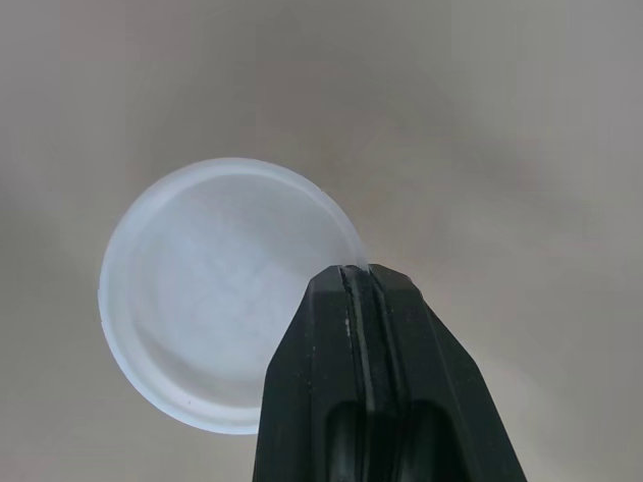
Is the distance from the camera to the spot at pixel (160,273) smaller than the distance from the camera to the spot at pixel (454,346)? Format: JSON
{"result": false}
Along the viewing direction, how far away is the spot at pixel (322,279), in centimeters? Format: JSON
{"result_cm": 8.6}
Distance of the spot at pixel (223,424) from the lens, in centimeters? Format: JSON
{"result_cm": 10.1}
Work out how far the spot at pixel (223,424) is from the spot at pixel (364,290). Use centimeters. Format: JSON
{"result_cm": 5.5}
